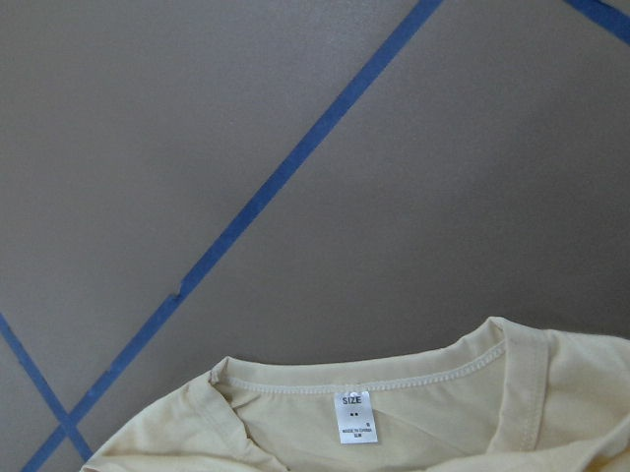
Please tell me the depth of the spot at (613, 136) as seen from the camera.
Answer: 8.2 in
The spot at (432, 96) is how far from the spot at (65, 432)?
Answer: 12.6 in
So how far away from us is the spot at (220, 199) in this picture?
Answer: 10.9 in
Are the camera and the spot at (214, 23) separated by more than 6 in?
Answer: yes
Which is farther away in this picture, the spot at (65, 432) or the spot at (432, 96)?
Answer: the spot at (65, 432)
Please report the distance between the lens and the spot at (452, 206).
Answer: 9.1 in
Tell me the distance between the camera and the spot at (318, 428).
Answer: 9.8 in
